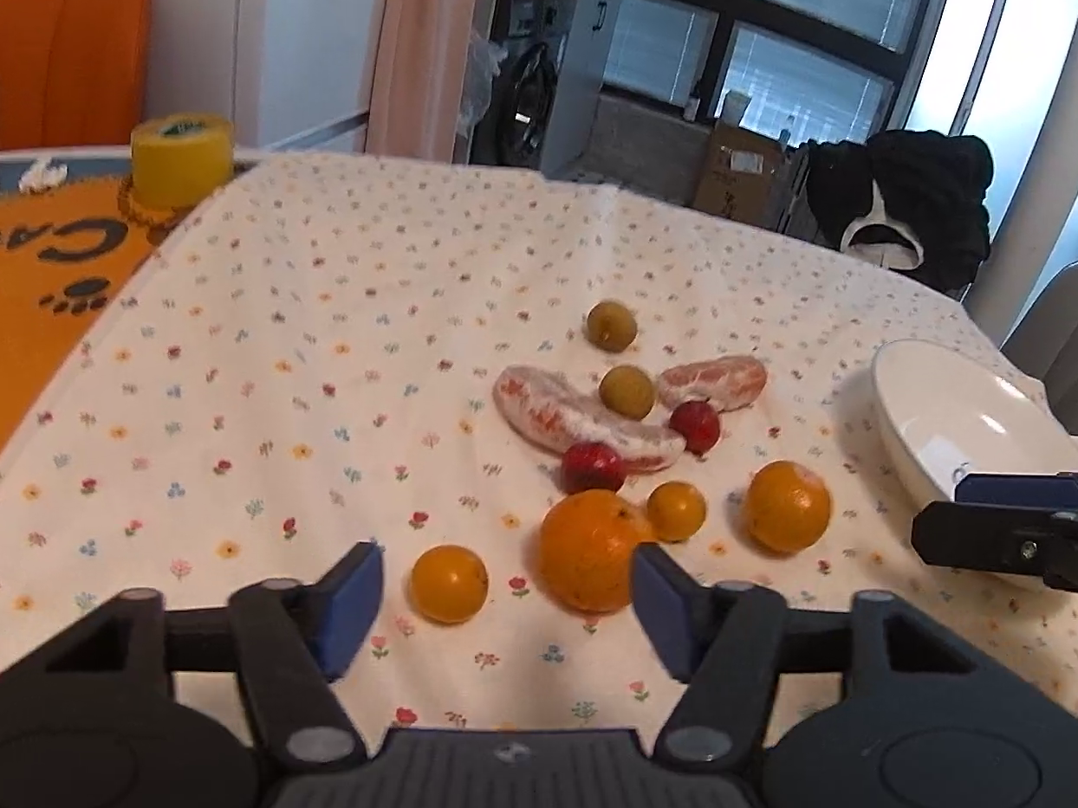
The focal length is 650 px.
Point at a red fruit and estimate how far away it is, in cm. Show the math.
Pixel: (691, 420)
Edge pixels: (680, 404), (714, 445)
Size in pixels = √((714 - 680)² + (445 - 404)²) = 53 px
True size ≈ 2.5 cm
Distance = focal length · true size / size in pixels = 650 · 2.5 / 53 = 30.7 cm
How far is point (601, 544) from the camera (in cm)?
20.5
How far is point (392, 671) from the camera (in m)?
0.185
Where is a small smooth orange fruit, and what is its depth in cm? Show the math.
Pixel: (446, 576)
Edge pixels: (410, 584), (488, 584)
Size in pixels = 488 - 410 = 78 px
True size ≈ 2.5 cm
Distance = focal length · true size / size in pixels = 650 · 2.5 / 78 = 20.8 cm
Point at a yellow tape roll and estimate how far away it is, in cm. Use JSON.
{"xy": [181, 154], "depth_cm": 37.9}
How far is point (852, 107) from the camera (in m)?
2.303
